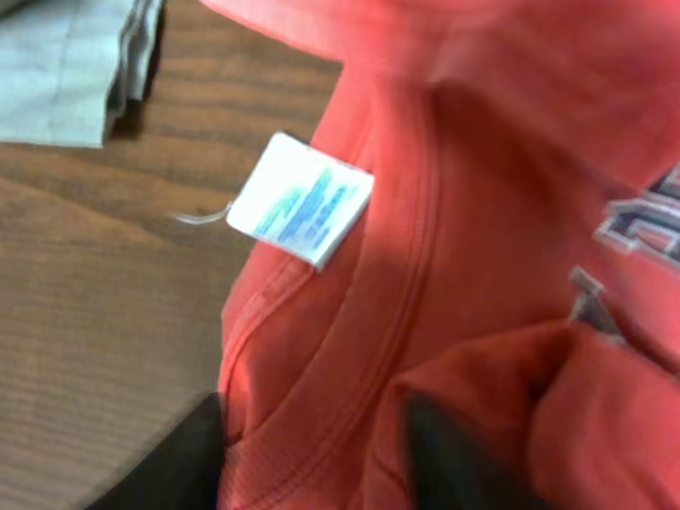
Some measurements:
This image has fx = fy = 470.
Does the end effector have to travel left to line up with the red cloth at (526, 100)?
no
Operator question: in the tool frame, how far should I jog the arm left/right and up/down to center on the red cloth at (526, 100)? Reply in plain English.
Aligning the claw with the red cloth at (526, 100) in the gripper frame takes 6.1 centimetres right and 5.2 centimetres up.
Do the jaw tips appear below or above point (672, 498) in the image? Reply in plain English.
In the image, the jaw tips are above point (672, 498).
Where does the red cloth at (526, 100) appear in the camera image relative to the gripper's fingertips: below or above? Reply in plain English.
In the camera image, the red cloth at (526, 100) is above the gripper's fingertips.
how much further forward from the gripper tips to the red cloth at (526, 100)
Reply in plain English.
In the gripper's forward direction, the gap from the tips to the red cloth at (526, 100) measures 6.8 centimetres.
